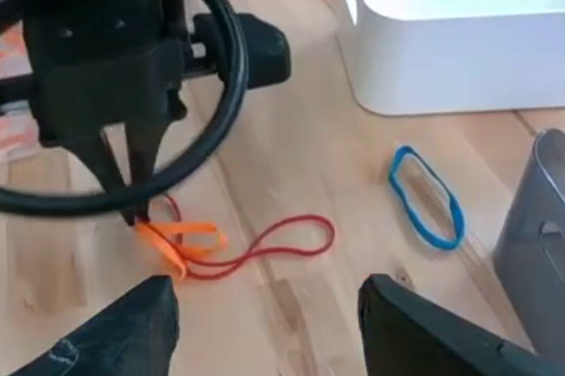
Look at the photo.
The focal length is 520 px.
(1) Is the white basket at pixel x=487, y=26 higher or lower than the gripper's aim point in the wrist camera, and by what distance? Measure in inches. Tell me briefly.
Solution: Roughly 2.0 inches up.
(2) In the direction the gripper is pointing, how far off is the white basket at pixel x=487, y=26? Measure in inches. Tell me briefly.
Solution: Roughly 9.2 inches.
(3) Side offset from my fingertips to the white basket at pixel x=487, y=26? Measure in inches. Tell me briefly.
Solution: Something like 5.7 inches right.
